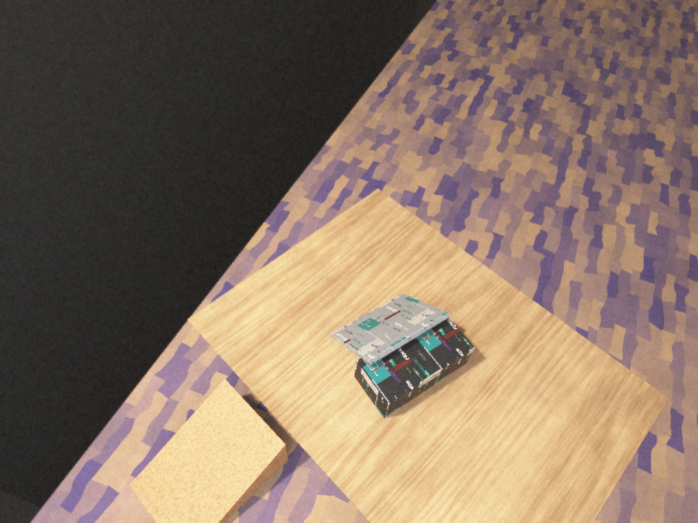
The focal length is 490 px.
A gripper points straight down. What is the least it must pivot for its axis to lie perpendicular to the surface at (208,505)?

About 23 deg.

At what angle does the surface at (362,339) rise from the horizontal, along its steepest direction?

About 36 deg.

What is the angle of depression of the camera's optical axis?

About 52 deg.

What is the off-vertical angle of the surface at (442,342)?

About 90 deg.

